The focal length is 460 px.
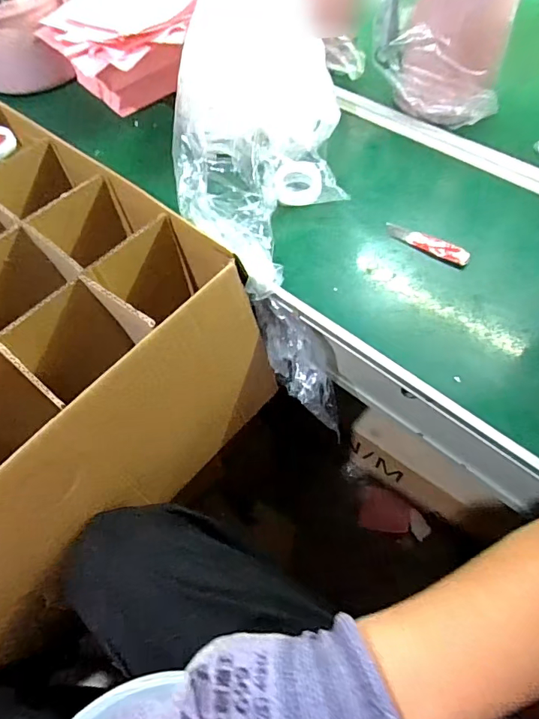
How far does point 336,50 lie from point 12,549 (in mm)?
835

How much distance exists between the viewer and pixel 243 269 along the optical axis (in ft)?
1.657

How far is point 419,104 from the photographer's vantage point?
67.3 centimetres

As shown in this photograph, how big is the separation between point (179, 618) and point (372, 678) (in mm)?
253

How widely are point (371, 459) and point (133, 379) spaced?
794 millimetres

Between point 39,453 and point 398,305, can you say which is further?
point 398,305

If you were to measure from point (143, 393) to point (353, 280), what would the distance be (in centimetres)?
27.5

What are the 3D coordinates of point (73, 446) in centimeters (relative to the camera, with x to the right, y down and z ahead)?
(-17.8, 7.9, 42.1)

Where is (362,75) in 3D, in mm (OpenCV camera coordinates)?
(154, -467, 759)

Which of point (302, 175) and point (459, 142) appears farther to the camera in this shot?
point (459, 142)

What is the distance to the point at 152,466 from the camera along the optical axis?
515mm

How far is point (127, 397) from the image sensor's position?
17.52 inches

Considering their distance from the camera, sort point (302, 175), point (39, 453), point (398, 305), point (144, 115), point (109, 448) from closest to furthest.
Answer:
1. point (39, 453)
2. point (109, 448)
3. point (398, 305)
4. point (302, 175)
5. point (144, 115)

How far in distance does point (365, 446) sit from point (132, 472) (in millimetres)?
706

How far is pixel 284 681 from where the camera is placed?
0.681 ft

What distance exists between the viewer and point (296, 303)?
52.0 centimetres

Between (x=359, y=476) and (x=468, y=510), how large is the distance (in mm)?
283

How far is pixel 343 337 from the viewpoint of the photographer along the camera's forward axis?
19.52 inches

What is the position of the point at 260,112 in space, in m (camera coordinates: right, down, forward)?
(-0.012, -0.338, 0.632)

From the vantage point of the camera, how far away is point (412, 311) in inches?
20.23

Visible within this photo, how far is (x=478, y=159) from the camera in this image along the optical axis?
69.6 centimetres

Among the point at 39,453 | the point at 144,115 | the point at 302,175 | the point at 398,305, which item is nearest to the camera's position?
the point at 39,453

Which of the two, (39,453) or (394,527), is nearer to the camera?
(39,453)
